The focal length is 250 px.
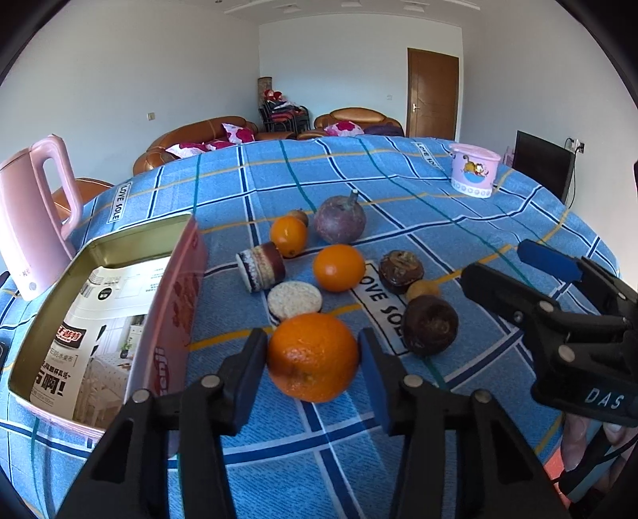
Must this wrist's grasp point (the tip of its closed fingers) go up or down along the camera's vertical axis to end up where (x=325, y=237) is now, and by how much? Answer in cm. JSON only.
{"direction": "up", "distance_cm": 6.7}

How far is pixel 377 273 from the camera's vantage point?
0.200m

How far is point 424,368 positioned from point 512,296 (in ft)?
0.237

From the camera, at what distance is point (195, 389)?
6.8cm

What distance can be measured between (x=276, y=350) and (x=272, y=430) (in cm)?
4.6

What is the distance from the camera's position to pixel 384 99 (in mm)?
3141

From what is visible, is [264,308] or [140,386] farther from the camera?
[264,308]

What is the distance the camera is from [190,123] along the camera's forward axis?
2.350 m

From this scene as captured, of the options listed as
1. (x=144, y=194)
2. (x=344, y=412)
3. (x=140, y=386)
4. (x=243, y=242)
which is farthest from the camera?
(x=144, y=194)

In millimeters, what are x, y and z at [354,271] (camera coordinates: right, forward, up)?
(31, 175, 1)

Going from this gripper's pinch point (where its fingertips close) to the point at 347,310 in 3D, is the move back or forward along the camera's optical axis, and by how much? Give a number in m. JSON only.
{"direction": "forward", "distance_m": 0.037}

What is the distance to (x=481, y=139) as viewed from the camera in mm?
2553

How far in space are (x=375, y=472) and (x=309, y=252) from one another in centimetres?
18.3

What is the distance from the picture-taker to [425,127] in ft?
10.763

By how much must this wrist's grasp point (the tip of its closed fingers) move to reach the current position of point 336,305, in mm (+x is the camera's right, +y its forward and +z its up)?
(17, 41, 12)

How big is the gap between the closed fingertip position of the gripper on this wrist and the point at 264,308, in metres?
0.056

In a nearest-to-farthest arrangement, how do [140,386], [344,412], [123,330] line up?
[140,386] < [344,412] < [123,330]

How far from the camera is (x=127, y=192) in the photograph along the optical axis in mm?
329

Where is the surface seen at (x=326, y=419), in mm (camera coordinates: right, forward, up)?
(8, 109, -75)

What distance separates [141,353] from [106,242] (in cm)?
19.6

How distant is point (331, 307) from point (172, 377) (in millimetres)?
115

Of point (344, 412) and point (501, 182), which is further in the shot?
point (501, 182)

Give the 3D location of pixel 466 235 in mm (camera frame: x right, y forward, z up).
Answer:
(177, 237, 43)

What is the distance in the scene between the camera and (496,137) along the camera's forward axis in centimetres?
217.8

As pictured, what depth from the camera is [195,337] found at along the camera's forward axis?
0.505 feet

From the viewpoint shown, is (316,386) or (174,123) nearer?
(316,386)

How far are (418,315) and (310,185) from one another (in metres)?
0.271
